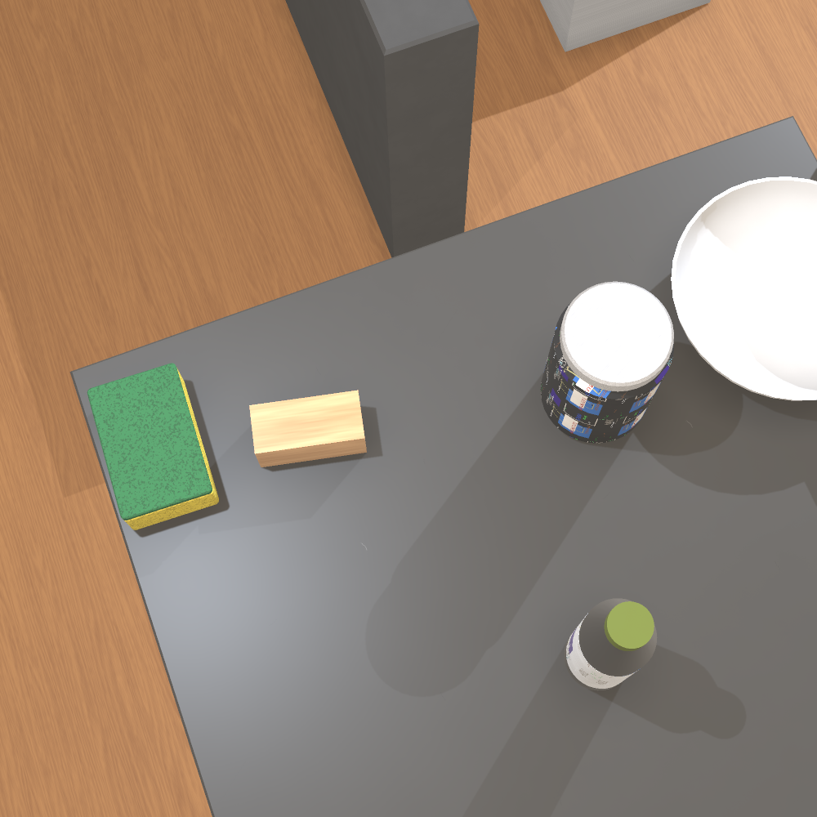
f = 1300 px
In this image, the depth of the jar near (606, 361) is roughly 90.6 cm.
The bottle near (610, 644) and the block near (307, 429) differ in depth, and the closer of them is the bottle.
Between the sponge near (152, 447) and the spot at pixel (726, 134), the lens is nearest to the sponge near (152, 447).
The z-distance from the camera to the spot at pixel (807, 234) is 107.1 cm.
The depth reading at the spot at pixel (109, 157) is 204.8 cm.
